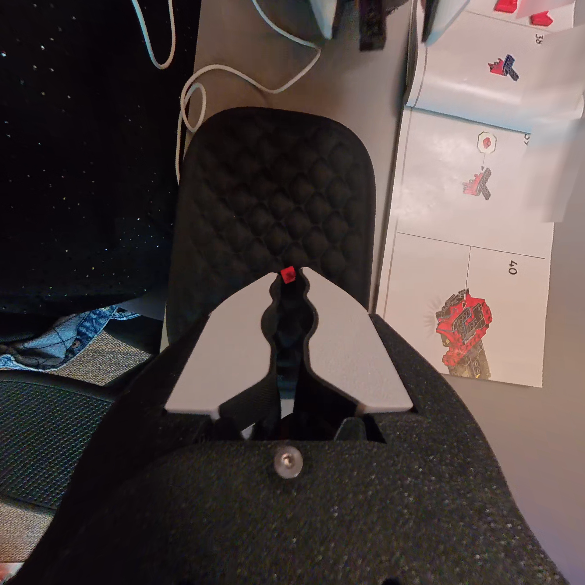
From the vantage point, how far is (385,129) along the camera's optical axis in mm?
178

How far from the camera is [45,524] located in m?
0.795

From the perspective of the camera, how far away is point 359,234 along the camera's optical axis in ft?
0.508

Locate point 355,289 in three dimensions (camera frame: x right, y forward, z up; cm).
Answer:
(3.9, 15.3, 0.2)

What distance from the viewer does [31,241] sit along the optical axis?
0.152 metres

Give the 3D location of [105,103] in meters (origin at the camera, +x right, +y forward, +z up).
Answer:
(-0.117, 0.153, 0.118)

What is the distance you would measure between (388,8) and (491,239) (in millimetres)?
161

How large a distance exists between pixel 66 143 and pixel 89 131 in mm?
15

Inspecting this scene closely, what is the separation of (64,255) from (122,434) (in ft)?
0.558

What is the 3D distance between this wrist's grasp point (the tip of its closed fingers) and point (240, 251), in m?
0.034

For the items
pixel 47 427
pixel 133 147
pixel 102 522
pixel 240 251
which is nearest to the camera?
pixel 102 522

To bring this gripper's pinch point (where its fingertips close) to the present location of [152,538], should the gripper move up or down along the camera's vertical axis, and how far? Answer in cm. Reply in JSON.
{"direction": "down", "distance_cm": 5.0}

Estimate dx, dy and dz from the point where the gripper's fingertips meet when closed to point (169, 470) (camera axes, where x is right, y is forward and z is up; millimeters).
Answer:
(-23, -95, -45)

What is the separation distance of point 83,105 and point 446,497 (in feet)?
0.770

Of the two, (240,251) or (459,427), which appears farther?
(240,251)

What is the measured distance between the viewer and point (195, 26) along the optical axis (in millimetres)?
171

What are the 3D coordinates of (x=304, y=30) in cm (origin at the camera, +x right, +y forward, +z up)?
(0.8, 17.6, 18.7)

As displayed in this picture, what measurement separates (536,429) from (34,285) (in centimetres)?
36.9

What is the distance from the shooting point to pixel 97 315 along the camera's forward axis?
378 mm

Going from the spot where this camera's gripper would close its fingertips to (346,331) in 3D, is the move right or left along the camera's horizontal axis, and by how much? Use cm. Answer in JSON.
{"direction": "right", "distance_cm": 2.0}

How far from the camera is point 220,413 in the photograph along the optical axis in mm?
63

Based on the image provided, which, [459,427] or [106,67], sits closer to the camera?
[459,427]

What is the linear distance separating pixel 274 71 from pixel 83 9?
0.362 feet

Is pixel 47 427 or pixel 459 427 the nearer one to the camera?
pixel 459 427

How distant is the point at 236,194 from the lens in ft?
0.489

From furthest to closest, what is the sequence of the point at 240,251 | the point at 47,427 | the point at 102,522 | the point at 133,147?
1. the point at 47,427
2. the point at 133,147
3. the point at 240,251
4. the point at 102,522

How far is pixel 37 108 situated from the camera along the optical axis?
130mm
